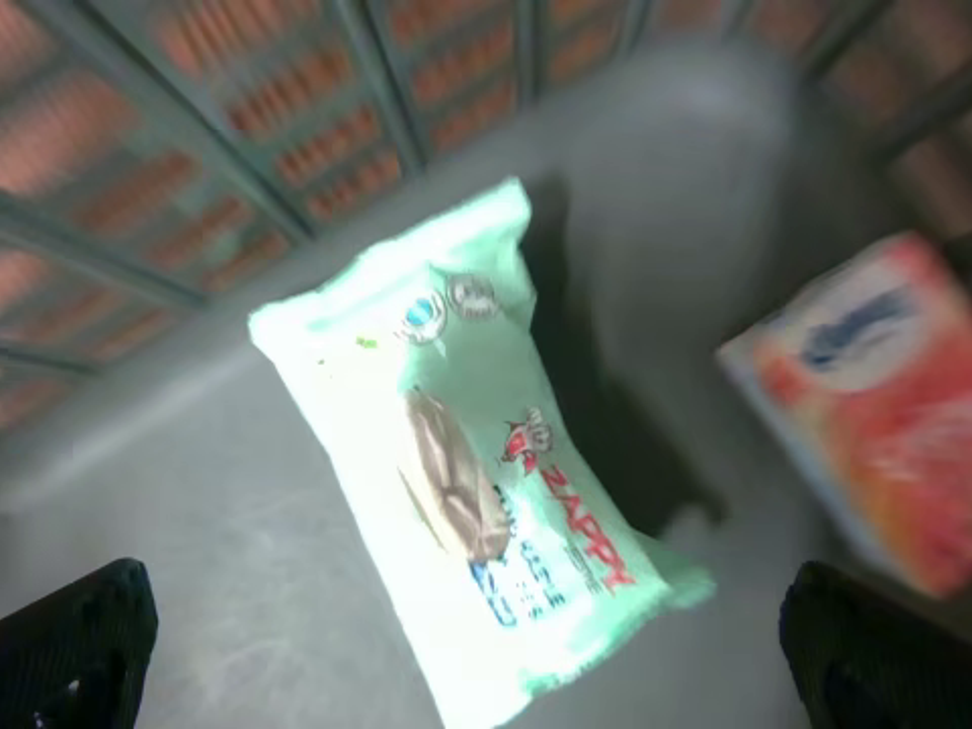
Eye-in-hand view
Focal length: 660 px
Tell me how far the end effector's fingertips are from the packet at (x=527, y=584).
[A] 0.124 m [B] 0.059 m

B

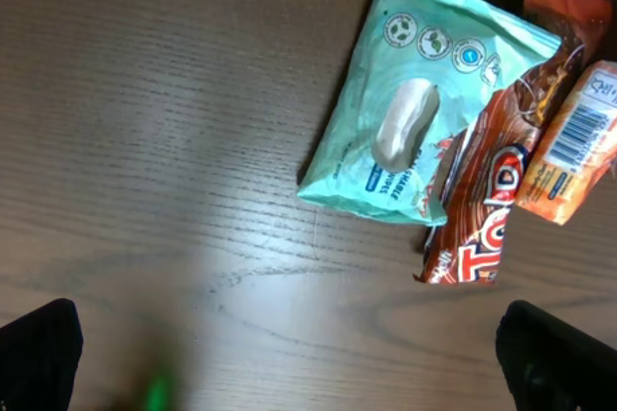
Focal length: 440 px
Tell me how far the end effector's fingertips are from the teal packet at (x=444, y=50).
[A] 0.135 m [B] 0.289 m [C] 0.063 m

A

